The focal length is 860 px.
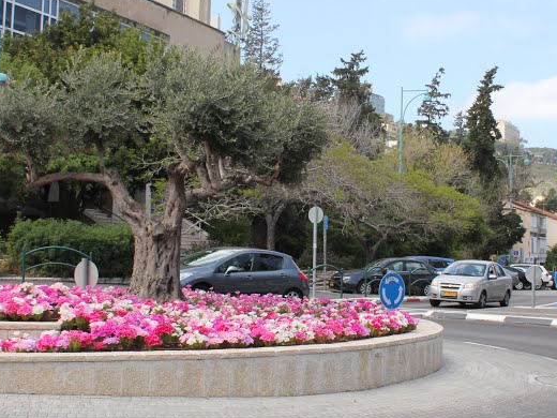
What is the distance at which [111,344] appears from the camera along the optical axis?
8.71 metres

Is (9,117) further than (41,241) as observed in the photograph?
No

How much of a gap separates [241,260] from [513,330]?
626cm

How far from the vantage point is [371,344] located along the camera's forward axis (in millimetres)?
9729

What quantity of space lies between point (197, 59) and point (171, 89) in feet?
2.35

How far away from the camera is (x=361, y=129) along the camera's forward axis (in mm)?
46615

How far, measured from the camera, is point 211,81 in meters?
11.6

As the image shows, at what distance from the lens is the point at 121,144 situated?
1351 centimetres

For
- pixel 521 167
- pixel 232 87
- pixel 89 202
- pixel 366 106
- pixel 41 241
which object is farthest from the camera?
pixel 521 167

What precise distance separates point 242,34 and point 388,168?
29.0 metres

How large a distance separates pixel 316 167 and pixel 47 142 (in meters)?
22.9

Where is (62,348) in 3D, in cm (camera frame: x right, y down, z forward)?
(-210, 136, 868)

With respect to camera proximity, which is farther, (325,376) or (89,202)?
(89,202)

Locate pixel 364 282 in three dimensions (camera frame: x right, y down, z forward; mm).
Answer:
(2719, 2306, 27126)

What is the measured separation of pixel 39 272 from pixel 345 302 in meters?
15.5

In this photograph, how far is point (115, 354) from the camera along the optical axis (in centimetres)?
844

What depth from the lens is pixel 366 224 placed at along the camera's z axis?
128ft

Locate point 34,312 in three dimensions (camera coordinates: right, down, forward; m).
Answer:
(-2.76, 1.17, 10.11)

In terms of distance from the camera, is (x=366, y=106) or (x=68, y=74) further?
(x=366, y=106)

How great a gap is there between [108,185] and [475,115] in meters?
52.3

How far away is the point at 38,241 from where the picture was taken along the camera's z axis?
2737cm

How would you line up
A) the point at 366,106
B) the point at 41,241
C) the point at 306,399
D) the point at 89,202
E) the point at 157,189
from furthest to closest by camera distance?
the point at 366,106
the point at 89,202
the point at 157,189
the point at 41,241
the point at 306,399

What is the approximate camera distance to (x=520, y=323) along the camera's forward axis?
21.3m
